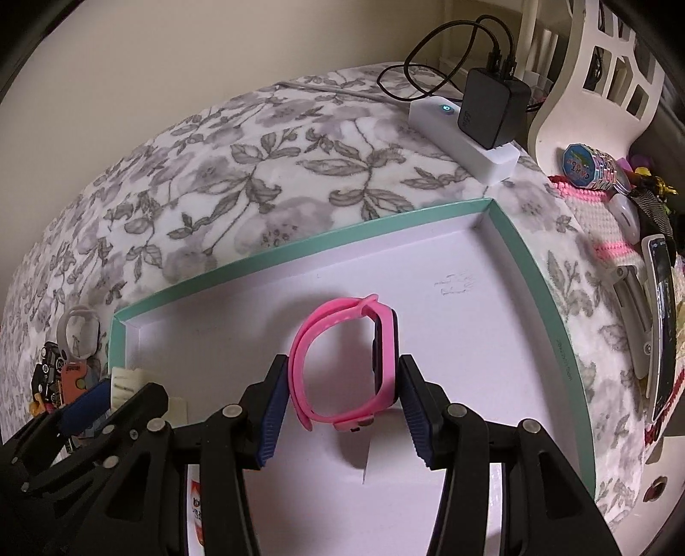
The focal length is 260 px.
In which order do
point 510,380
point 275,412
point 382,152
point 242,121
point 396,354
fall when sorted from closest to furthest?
point 275,412 < point 396,354 < point 510,380 < point 382,152 < point 242,121

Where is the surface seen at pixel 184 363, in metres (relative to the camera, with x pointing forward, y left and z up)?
(0.153, 0.108, -0.048)

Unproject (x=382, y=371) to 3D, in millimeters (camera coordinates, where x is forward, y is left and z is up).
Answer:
(104, -17, -32)

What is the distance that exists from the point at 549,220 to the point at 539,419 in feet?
0.544

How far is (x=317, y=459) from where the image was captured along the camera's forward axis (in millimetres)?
125

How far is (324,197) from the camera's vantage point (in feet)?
0.642

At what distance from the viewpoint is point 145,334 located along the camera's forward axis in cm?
16.5

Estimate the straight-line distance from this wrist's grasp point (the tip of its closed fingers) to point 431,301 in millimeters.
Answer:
67

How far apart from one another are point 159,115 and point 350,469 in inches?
21.02

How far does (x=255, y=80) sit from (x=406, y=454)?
48.9cm

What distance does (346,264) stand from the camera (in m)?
0.168

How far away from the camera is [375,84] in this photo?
274 millimetres

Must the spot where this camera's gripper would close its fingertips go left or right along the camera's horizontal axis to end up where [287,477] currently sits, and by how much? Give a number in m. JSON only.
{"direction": "left", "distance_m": 0.032}

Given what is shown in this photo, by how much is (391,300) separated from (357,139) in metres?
0.166

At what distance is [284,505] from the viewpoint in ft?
0.375

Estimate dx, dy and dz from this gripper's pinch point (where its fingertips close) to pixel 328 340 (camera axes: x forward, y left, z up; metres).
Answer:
(0.022, 0.008, 0.009)

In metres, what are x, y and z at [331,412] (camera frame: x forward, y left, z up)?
(0.135, 0.005, -0.066)

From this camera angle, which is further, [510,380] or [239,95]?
[239,95]

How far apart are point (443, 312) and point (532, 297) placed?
0.062 metres

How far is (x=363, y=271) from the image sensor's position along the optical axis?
0.543 ft

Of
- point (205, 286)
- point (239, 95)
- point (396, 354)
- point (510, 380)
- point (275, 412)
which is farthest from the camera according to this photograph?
point (239, 95)

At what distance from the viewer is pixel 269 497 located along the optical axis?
117 mm

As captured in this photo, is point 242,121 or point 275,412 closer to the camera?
point 275,412

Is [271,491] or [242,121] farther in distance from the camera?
[242,121]

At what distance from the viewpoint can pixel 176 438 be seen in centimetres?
6.2

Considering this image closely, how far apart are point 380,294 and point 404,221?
46 millimetres

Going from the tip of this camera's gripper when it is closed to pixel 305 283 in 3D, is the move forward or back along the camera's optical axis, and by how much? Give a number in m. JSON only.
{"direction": "forward", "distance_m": 0.037}
